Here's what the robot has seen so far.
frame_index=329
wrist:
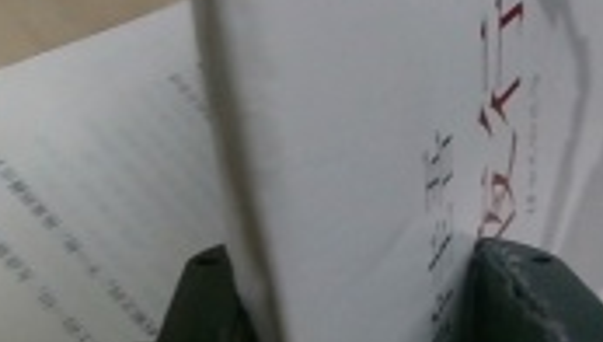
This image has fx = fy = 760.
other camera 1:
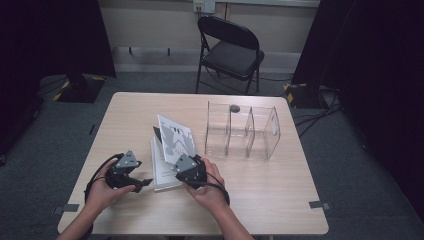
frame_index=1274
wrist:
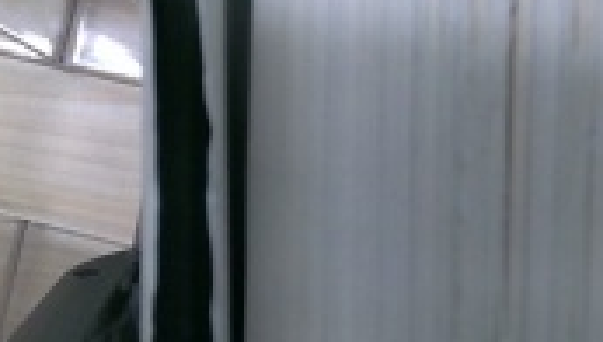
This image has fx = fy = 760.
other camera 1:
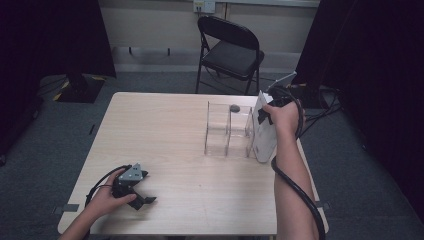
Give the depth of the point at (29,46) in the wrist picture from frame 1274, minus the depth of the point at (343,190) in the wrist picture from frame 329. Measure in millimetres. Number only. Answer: 197
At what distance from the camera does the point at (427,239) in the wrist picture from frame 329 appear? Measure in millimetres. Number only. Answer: 93
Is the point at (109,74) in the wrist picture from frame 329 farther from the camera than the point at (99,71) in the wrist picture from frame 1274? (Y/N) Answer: N
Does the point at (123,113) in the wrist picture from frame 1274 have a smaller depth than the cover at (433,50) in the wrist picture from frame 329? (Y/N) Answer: N
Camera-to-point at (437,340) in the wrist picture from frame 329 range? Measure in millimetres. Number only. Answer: 98
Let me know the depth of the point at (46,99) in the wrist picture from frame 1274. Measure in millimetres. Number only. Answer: 273
